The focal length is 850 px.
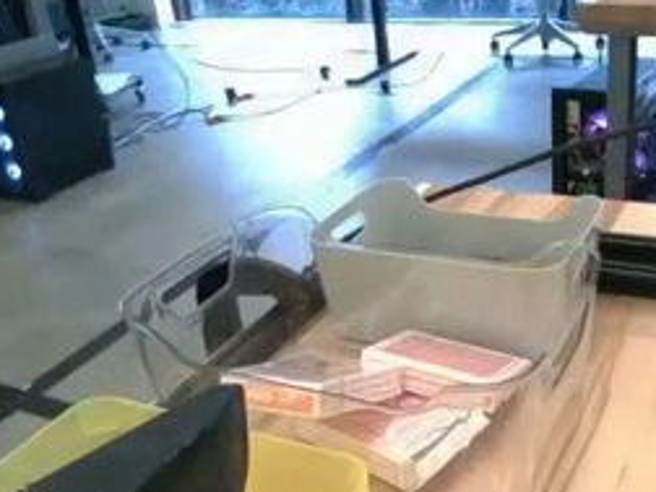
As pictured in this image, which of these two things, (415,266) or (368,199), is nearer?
(415,266)

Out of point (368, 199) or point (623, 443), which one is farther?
point (368, 199)

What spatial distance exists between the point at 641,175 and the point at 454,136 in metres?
1.474

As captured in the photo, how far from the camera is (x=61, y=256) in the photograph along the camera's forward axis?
306.8 centimetres

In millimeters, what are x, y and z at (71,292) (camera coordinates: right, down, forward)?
(-801, 151, 2786)

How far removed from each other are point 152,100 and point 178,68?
532 mm

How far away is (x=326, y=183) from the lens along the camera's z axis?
340.0 cm

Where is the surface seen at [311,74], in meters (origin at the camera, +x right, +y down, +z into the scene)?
(-0.080, -0.983, 4.934)

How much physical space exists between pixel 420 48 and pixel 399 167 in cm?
184.4

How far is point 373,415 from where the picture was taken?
491mm

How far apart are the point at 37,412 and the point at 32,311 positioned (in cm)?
60.6

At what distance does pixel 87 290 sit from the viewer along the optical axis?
2792mm

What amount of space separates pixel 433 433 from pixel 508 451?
0.051 meters

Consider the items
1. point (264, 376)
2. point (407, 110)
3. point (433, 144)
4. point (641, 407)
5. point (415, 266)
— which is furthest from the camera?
point (407, 110)

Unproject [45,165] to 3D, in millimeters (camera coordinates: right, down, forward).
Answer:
(-1162, -333, 3701)

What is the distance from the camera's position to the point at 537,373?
0.533 meters

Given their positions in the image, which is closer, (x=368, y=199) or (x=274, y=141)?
(x=368, y=199)

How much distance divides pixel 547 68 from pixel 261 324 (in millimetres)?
4178

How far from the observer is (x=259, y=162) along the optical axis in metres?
3.745

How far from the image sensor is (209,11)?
226.94 inches

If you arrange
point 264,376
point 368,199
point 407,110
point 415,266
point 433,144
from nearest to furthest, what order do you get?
point 264,376 → point 415,266 → point 368,199 → point 433,144 → point 407,110

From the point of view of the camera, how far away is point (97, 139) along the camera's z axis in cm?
388.0

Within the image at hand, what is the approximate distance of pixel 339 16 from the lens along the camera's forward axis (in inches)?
209.06
